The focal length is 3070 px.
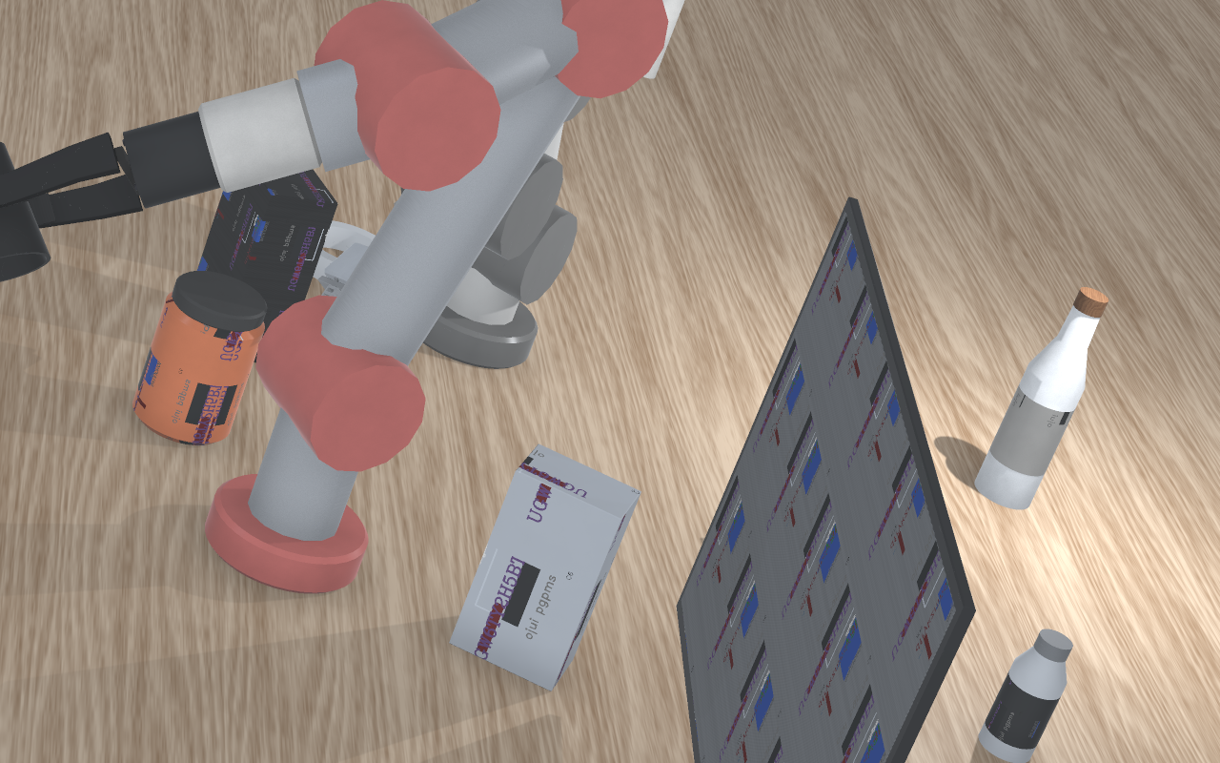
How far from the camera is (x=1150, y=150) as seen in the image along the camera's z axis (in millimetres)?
4297

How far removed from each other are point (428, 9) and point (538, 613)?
1501 millimetres

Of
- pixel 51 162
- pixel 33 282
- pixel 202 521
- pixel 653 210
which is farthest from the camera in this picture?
pixel 653 210

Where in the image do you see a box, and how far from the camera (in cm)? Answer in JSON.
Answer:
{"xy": [544, 567], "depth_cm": 239.5}

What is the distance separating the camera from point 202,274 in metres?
2.576

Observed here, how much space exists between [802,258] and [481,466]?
2.707ft

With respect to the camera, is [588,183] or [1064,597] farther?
[588,183]

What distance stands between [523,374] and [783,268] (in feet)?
1.856

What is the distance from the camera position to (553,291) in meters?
3.130

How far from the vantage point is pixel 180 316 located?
253.3 cm

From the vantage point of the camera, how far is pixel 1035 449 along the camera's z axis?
3.023 metres

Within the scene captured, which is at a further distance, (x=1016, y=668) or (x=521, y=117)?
(x=1016, y=668)

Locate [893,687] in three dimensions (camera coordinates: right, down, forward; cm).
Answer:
(17.1, 18.5, 185.5)

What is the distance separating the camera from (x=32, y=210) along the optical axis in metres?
2.206

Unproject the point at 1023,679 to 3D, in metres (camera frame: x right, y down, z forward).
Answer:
(0.345, 0.249, 2.564)

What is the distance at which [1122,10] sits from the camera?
492.3 centimetres

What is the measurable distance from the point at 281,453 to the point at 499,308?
54.0cm

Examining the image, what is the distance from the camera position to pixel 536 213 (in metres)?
2.665

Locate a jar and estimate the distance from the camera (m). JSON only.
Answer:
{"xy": [200, 358], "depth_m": 2.535}
